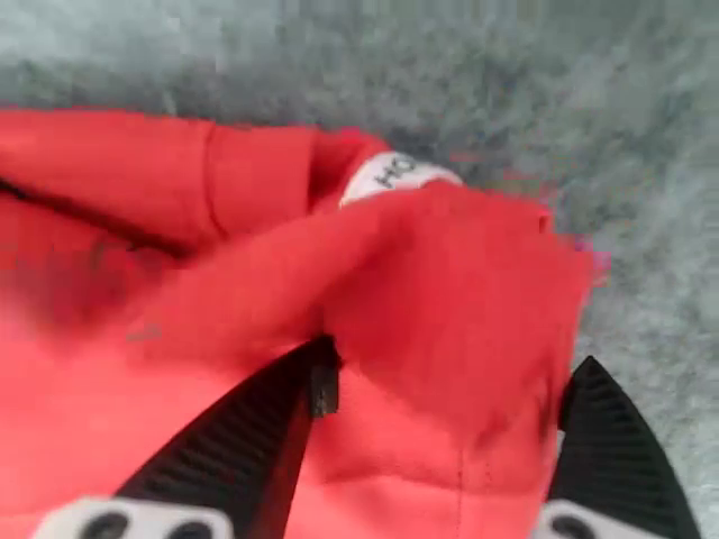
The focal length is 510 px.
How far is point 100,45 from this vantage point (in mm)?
84

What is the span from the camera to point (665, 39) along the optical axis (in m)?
0.08

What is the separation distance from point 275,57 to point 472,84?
0.111 ft

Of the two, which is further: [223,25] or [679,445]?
[679,445]

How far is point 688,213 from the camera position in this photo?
0.10 metres

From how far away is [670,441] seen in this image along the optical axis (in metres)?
0.16

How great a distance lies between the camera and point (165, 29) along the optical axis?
8.3cm

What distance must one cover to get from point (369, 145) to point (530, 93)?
0.03 m

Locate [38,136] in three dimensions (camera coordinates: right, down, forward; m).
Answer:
(-0.058, -0.023, 0.088)

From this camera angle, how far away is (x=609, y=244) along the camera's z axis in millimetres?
109

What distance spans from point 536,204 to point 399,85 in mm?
36

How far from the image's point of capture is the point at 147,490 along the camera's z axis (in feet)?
0.26

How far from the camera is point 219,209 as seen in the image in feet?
0.31

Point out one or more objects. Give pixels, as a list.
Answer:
- white neck label (389,175)
- red shirt (225,258)

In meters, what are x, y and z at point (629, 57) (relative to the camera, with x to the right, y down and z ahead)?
(0.043, -0.036, 0.085)

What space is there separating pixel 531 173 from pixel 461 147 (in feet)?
0.05

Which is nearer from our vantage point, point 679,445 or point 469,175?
point 469,175

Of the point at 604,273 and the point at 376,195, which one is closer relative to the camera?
the point at 376,195
